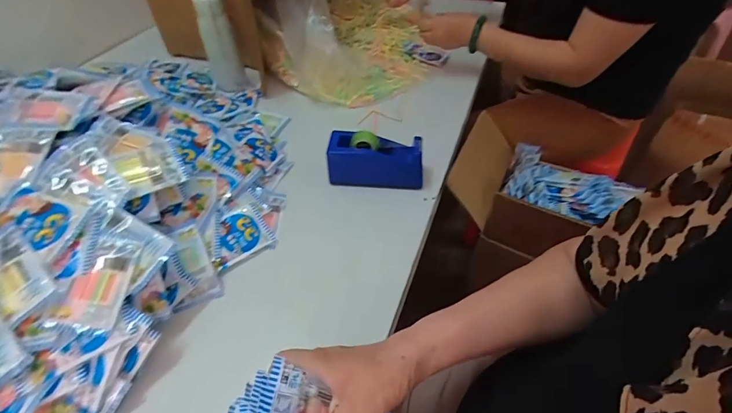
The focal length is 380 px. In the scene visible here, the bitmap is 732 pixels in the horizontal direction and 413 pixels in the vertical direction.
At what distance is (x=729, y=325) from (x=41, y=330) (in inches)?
21.14

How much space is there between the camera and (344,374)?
0.990 feet

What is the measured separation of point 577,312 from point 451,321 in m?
0.12

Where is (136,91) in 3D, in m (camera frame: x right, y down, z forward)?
(-0.314, -0.157, 0.514)

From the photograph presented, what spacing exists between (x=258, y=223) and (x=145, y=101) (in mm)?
225

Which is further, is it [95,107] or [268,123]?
[268,123]

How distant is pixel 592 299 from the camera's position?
1.200 ft

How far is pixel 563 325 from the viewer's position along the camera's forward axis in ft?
1.19

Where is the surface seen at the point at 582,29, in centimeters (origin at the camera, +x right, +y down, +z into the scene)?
(39.0, -31.9, 67.9)

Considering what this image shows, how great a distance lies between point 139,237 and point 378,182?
33.1cm

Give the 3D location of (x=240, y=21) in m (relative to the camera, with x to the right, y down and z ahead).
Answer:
(-0.256, -0.376, 0.765)

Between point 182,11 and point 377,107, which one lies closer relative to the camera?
point 377,107

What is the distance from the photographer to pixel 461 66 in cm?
84.9

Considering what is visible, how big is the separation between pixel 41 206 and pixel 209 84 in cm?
47.5

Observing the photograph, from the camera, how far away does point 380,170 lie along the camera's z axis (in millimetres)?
573

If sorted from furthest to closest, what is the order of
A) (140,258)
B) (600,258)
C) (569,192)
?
(569,192) > (140,258) > (600,258)

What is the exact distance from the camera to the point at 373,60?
82.1 cm

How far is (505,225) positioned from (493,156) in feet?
0.71

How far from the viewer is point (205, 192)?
51.7 cm

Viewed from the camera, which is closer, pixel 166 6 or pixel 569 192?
pixel 569 192

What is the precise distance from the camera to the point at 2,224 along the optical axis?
390mm

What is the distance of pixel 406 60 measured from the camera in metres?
0.86

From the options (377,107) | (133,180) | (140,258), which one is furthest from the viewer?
(377,107)
